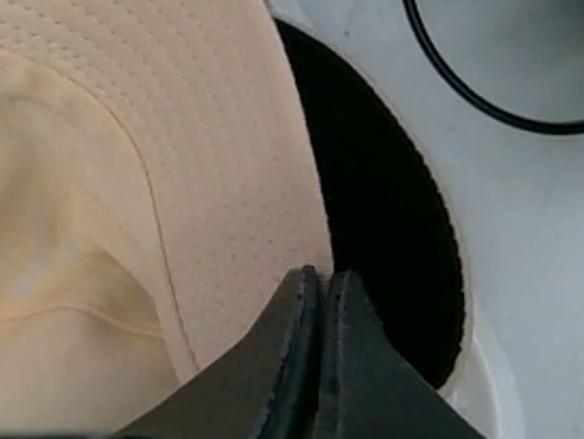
Which one is deeper in the image, the surface at 326,371 or the surface at 185,148?
A) the surface at 326,371
B) the surface at 185,148
B
distance camera the surface at 193,33
A) 173 millimetres
B) 79 millimetres
A
How far is the surface at 304,345 from me, looking through this camera?
A) 109 millimetres
B) 193 millimetres
A
